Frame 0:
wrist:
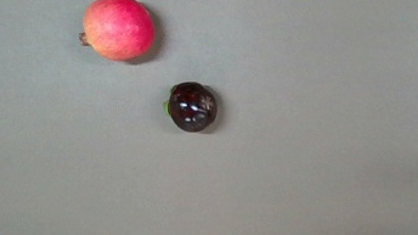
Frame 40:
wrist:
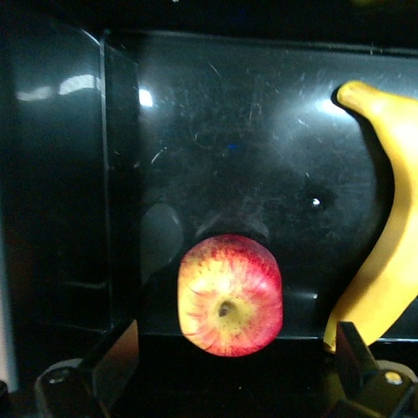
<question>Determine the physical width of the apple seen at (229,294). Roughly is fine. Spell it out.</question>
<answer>six centimetres</answer>
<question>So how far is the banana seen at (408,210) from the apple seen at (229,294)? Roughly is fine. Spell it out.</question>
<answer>thirteen centimetres</answer>
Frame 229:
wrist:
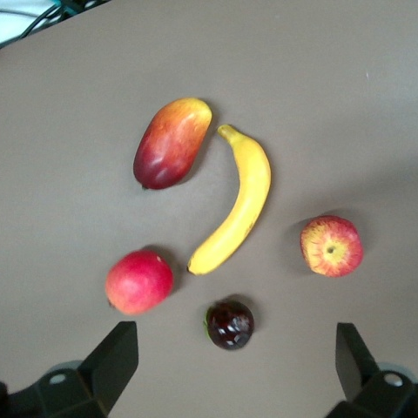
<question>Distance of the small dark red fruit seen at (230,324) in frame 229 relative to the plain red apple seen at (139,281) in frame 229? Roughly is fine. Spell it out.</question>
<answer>twelve centimetres</answer>
